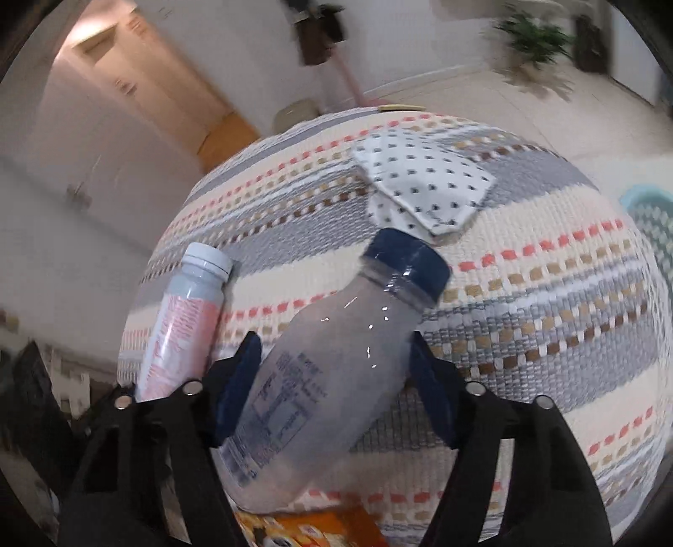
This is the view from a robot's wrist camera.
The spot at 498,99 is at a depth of 978 millimeters.
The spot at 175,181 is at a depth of 1697 millimeters.
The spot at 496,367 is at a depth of 104 millimeters.
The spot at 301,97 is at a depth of 1331 millimeters.
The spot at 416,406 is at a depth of 114 millimeters.
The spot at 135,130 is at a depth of 1314 millimeters.
